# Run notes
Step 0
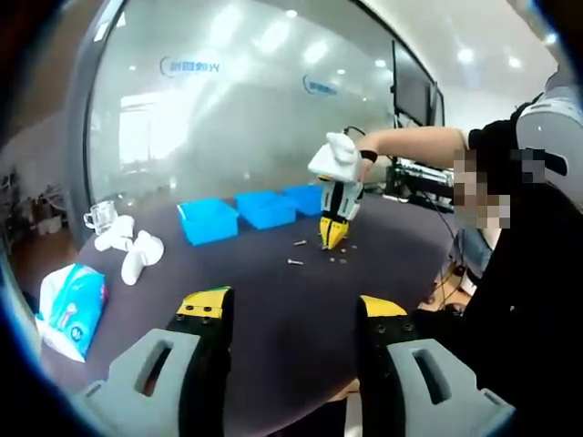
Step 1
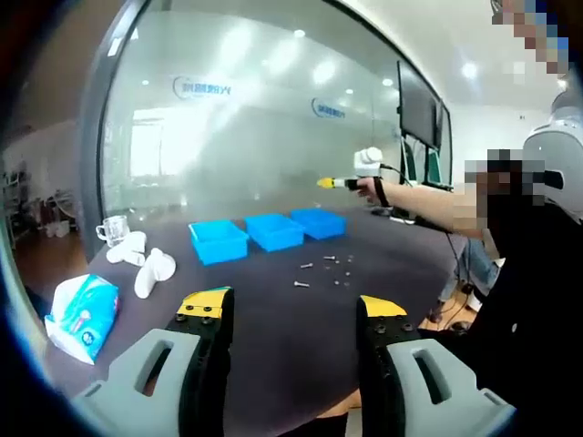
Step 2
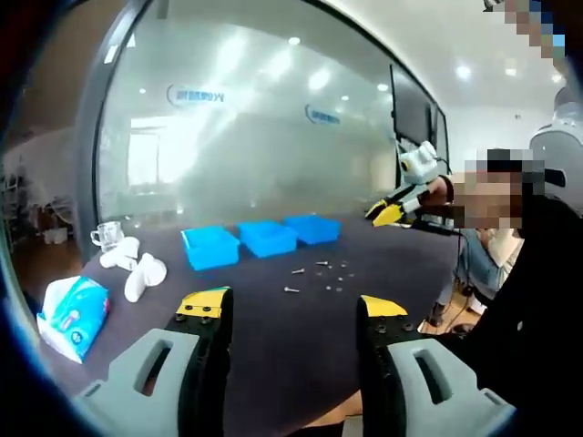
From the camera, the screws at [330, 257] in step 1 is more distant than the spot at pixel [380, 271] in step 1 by 3 inches.
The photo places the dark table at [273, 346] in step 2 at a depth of 7 inches.
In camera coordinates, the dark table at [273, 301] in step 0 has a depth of 9 inches.
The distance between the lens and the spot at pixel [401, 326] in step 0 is 3 inches.
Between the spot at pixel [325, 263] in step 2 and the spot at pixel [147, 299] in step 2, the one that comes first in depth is the spot at pixel [147, 299] in step 2.
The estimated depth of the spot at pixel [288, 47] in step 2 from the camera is 29 inches.
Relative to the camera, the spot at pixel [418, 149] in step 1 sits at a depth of 48 inches.
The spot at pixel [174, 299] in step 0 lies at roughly 8 inches from the camera.
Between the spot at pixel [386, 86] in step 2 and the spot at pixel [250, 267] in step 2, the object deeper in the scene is the spot at pixel [386, 86] in step 2.
